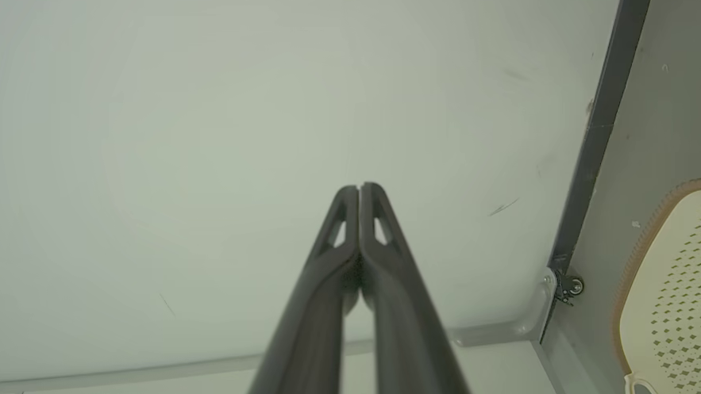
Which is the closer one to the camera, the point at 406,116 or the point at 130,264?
the point at 406,116

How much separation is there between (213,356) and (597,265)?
81.5 centimetres

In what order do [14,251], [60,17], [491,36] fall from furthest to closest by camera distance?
[14,251]
[491,36]
[60,17]

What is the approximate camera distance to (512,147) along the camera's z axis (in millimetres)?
648

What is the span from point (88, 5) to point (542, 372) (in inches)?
39.37

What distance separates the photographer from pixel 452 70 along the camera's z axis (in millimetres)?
555

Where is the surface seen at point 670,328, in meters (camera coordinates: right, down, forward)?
(0.390, 0.161, 0.481)

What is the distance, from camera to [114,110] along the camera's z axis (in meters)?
0.522

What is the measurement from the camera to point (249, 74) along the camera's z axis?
1.704 feet

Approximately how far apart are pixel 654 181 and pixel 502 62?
0.285 m

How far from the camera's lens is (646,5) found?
0.529 meters

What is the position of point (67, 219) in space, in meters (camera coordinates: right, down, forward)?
(-0.460, 0.037, 0.616)

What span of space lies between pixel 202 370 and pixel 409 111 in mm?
720

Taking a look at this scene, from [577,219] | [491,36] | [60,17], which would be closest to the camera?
[60,17]

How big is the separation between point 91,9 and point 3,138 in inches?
9.47

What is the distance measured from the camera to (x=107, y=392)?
2.735ft

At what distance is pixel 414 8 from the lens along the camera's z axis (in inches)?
19.55

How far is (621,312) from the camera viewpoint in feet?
1.584

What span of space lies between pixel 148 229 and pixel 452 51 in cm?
55.7

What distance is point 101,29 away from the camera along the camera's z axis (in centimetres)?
45.9

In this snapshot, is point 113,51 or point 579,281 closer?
point 113,51

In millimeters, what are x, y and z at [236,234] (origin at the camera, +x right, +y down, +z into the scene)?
(-200, 65, 684)
